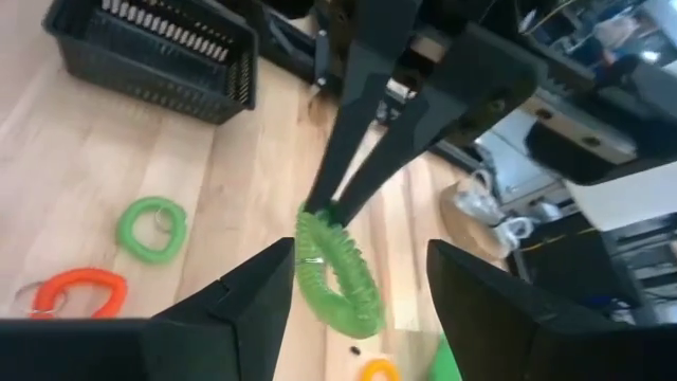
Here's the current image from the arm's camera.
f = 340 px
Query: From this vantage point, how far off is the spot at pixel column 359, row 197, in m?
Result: I'd estimate 0.111 m.
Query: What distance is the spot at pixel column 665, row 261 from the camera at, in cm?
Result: Depth: 230.3 cm.
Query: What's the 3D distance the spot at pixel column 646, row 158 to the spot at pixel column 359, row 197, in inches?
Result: Roughly 4.1 in.
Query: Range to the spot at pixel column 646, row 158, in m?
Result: That's 0.121 m.
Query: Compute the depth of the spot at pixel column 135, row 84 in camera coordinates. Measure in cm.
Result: Depth: 28.4 cm.
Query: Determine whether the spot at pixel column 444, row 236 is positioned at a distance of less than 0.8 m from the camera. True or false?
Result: true
